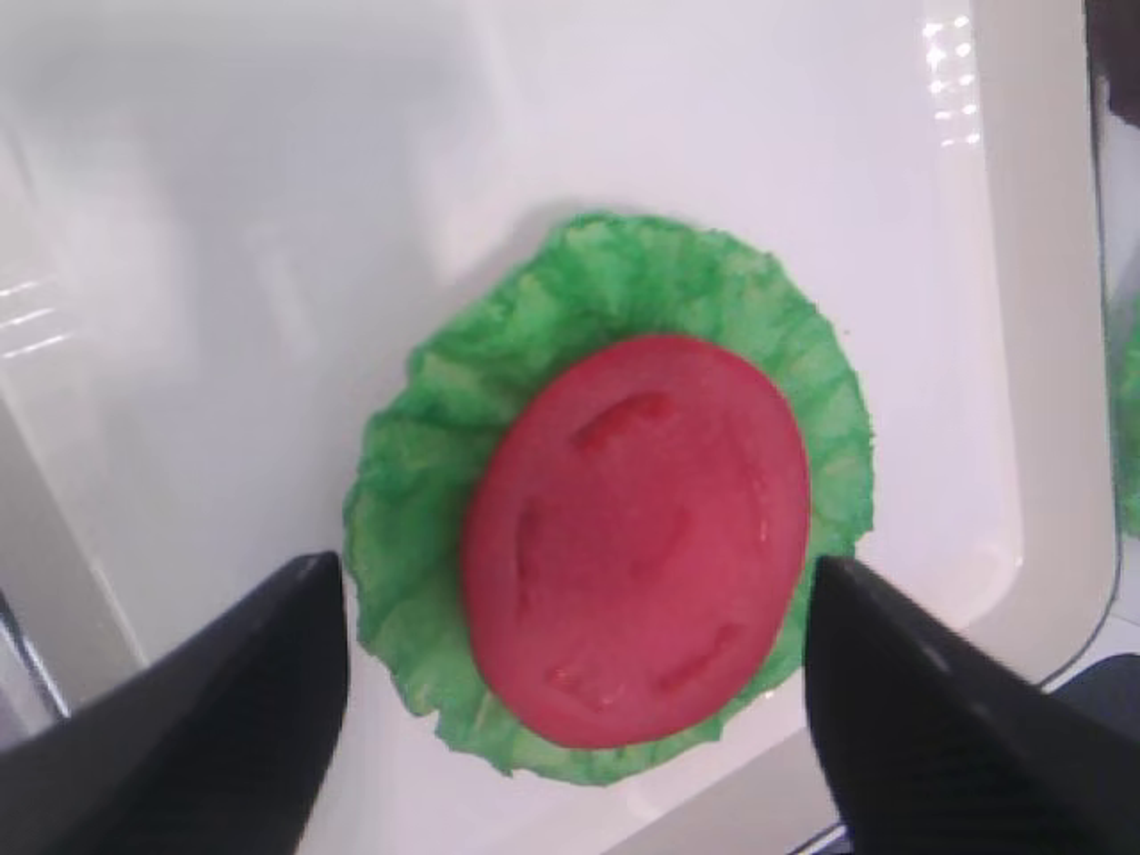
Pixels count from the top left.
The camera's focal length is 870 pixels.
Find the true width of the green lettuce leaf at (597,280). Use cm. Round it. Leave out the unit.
11
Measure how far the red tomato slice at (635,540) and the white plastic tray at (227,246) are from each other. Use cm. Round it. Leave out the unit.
9
